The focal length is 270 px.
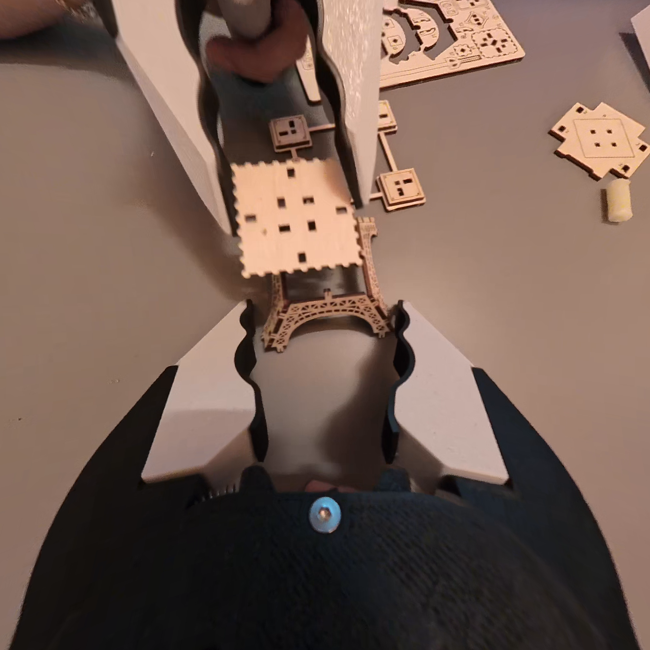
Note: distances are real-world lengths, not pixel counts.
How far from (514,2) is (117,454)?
385mm

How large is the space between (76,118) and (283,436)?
252 mm

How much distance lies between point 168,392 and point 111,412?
0.090 meters

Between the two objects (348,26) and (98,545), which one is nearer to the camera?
(98,545)

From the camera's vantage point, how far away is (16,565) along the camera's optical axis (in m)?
0.120

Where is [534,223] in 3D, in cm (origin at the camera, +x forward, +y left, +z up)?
(16.8, -12.9, 6.2)

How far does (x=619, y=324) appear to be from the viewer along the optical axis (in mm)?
151

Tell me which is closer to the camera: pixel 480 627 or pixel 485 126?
pixel 480 627

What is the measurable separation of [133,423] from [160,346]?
0.088 m

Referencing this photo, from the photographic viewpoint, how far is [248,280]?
15.8 centimetres

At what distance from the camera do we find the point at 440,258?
16.1cm

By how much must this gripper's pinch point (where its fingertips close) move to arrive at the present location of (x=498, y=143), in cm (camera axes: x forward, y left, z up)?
(3.1, -11.7, 10.8)

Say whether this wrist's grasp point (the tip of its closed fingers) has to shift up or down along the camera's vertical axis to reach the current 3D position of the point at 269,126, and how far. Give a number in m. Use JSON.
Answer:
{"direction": "up", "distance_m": 0.117}

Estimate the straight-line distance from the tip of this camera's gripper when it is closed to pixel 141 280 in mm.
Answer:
106

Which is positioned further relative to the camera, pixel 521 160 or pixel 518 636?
pixel 521 160

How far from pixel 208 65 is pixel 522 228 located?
246mm

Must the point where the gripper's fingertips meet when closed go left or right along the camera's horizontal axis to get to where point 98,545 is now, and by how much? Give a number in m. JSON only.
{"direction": "left", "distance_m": 0.040}

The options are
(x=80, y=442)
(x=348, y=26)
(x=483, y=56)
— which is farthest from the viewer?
(x=483, y=56)

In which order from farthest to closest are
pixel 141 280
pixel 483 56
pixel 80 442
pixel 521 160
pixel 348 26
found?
pixel 483 56, pixel 521 160, pixel 141 280, pixel 80 442, pixel 348 26

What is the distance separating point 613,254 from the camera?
162mm

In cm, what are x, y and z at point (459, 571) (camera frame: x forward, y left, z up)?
(4.3, -2.1, -3.9)

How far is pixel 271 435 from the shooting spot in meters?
0.136

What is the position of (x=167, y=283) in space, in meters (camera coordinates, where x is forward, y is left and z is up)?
(0.156, 0.090, 0.024)

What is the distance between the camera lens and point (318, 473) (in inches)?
5.17

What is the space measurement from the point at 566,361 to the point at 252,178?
0.180 meters

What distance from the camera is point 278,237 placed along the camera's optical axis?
10.4 cm

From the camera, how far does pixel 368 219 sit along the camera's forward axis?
0.157m
